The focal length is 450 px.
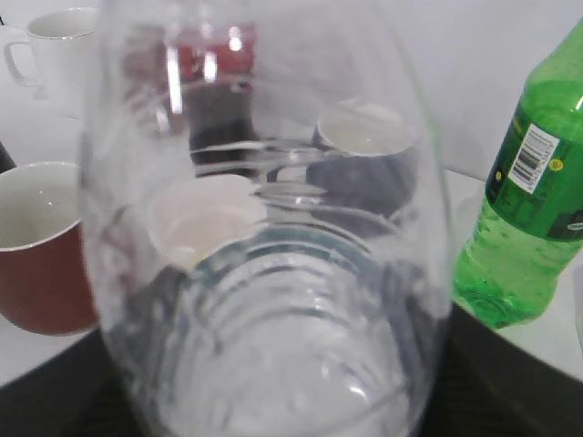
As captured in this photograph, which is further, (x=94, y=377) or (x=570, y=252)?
(x=570, y=252)

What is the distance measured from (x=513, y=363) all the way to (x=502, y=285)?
230mm

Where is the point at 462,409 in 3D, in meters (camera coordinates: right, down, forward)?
(0.027, 0.033, 0.072)

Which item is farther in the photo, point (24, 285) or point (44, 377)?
point (24, 285)

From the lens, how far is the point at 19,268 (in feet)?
0.797

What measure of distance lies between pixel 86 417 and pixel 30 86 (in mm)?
585

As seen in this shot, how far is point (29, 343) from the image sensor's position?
0.311m

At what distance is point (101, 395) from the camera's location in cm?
6.8

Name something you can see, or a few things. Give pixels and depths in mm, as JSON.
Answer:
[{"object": "green soda bottle", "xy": [527, 200], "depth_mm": 225}]

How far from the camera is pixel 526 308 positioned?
282mm

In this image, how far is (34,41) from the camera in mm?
436

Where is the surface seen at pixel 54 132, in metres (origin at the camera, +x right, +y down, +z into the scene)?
(-0.253, -0.074, 0.477)

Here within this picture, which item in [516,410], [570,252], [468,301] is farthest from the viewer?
[468,301]

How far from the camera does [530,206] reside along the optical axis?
0.226 metres

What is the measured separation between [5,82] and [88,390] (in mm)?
617

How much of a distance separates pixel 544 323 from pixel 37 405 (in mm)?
318

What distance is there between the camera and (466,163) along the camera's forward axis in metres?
0.416

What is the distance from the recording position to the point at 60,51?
0.439m
